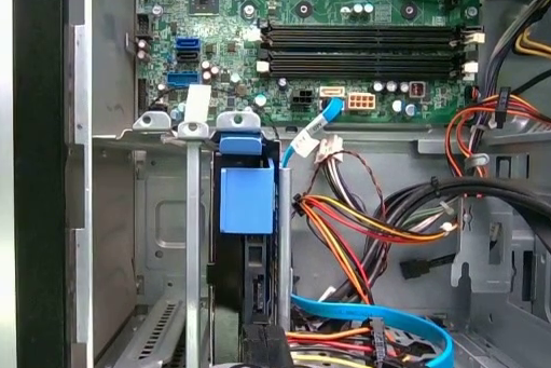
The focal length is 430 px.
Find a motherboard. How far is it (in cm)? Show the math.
Pixel: (283, 12)
Edges: (137, 20), (479, 20)
Size in the image = 479 - 137 = 342 px
True size: about 24.7 cm
Distance from the camera = focal length * true size / size in the image = 430 * 24.7 / 342 = 31.1 cm
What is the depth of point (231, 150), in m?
0.167
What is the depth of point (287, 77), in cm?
30.7
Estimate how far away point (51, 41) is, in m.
0.155
